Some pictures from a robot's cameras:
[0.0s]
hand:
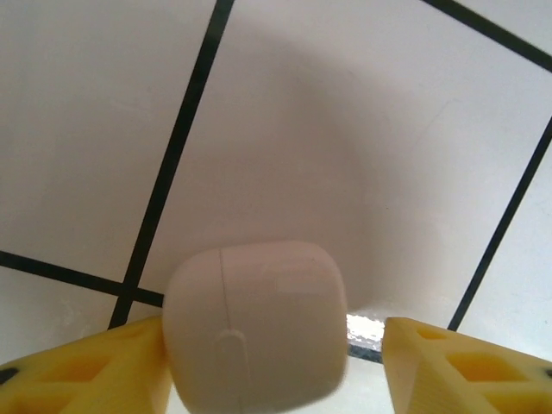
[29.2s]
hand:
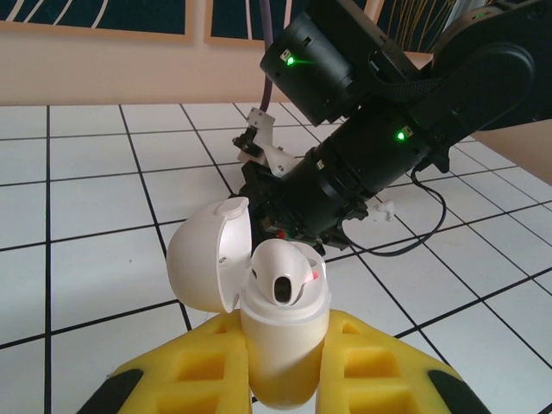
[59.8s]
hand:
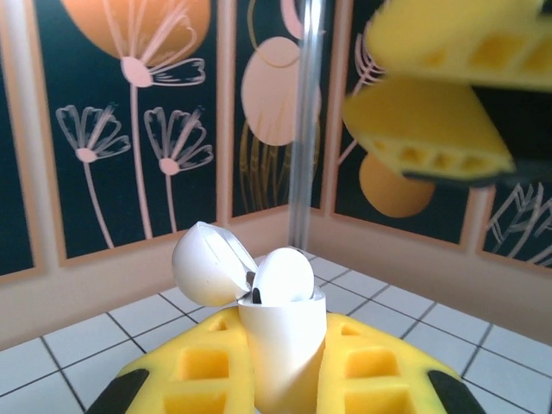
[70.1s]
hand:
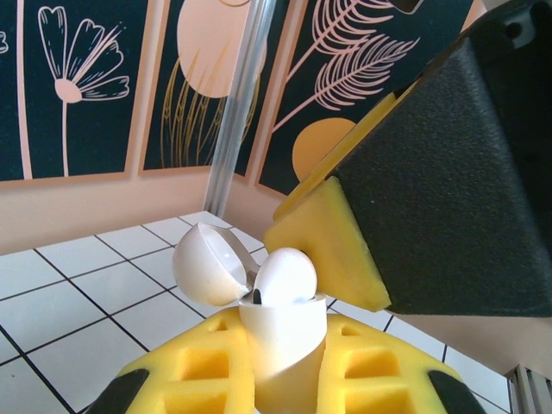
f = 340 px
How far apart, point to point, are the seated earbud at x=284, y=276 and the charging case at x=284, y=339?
1.4 cm.
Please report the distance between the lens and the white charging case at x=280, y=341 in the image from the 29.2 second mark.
7.0 cm.
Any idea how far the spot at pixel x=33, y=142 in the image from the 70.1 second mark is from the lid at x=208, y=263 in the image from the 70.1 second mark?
53.9 cm.
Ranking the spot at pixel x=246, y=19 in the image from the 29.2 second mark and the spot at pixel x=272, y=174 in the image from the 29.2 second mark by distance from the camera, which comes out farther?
The spot at pixel x=246, y=19 in the image from the 29.2 second mark.
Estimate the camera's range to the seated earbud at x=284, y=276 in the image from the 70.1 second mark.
8.0 cm.
